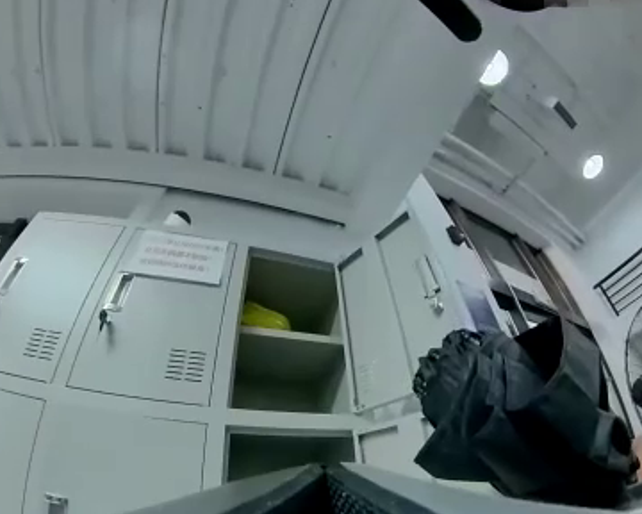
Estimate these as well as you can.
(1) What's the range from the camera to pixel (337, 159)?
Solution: 173 cm
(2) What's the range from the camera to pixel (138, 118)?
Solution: 141 cm
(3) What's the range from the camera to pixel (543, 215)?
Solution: 467 cm
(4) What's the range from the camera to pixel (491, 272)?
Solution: 306 cm
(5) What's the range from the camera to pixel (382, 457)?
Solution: 37 cm
